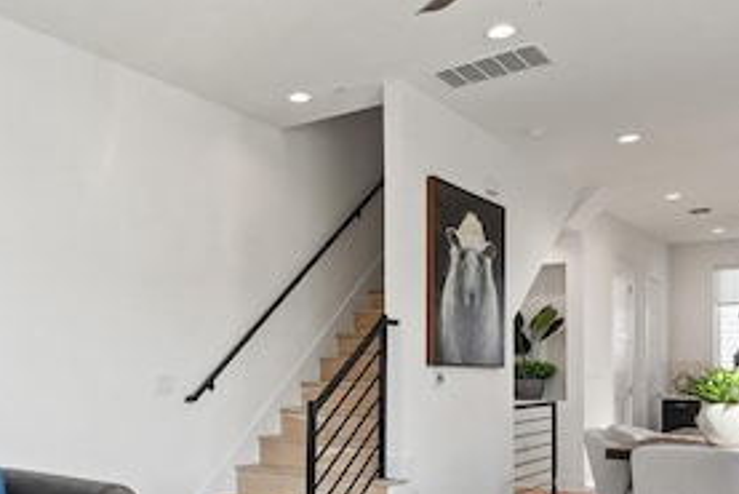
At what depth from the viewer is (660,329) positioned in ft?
39.2

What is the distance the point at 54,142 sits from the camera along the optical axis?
435 cm

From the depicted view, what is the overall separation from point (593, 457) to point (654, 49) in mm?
2455

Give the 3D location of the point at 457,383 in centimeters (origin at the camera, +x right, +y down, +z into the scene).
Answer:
(59, 97, 578)

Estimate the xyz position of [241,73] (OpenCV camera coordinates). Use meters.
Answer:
(-0.80, -1.03, 5.03)

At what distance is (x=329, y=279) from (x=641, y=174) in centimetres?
317

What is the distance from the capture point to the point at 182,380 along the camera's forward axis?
5029 mm

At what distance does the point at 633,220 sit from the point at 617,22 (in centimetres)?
612

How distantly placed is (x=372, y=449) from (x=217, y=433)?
3.52 ft

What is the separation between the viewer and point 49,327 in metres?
4.16

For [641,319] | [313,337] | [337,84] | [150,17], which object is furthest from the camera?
[641,319]

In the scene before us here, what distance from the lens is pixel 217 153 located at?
5526mm

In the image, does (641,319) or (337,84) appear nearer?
(337,84)

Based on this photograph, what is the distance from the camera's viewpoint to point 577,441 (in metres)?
8.81

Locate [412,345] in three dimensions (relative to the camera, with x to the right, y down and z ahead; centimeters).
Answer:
(25, 64, 523)

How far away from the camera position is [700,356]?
12060 millimetres

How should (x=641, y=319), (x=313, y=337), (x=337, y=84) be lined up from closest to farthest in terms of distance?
(x=337, y=84) < (x=313, y=337) < (x=641, y=319)

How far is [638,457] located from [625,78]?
2.30 meters

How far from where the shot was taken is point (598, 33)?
4696 mm

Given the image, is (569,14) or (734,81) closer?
(569,14)

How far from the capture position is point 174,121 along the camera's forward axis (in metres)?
5.19

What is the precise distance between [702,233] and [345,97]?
24.7 feet

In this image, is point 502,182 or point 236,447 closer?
point 236,447
